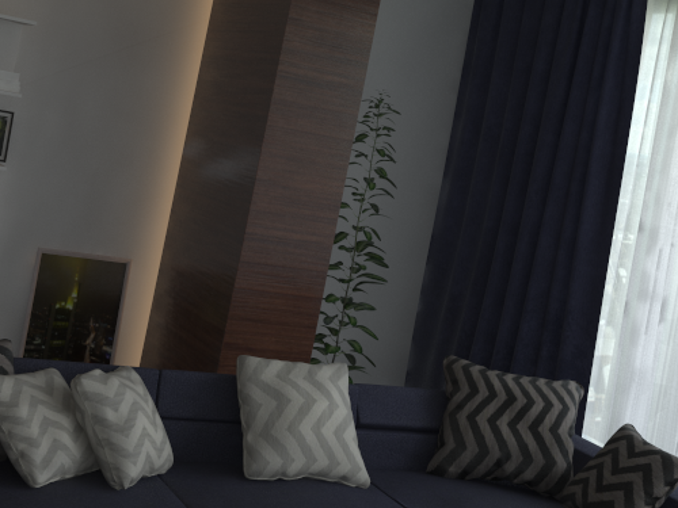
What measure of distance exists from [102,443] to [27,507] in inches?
15.1

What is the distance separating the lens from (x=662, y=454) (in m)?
4.47

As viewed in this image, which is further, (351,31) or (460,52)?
(460,52)

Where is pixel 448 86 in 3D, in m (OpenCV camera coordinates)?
(0.65, -1.00, 7.06)

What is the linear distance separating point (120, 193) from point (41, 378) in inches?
97.6

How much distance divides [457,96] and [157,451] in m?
3.58

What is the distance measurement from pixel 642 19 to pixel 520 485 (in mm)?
2317

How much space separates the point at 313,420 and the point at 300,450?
4.7 inches

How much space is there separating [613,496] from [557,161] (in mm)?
2137

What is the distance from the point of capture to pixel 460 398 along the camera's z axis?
194 inches

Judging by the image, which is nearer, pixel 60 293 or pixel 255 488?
pixel 255 488

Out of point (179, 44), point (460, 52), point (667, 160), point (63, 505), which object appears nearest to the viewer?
point (63, 505)

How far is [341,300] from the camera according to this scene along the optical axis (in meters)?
6.55

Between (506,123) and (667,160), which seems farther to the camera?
(506,123)

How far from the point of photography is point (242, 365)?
4.51 m

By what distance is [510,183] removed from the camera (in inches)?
254

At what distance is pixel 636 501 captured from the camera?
4387 mm

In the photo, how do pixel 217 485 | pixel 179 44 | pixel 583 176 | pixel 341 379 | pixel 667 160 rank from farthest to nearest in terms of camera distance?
pixel 179 44, pixel 583 176, pixel 667 160, pixel 341 379, pixel 217 485

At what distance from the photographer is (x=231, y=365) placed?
561 centimetres

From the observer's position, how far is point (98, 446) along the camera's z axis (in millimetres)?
3992

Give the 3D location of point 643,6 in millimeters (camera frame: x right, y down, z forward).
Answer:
(1495, -1209, 5721)

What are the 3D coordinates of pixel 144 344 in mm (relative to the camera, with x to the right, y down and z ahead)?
(-1022, 467, 6506)

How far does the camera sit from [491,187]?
6.64m
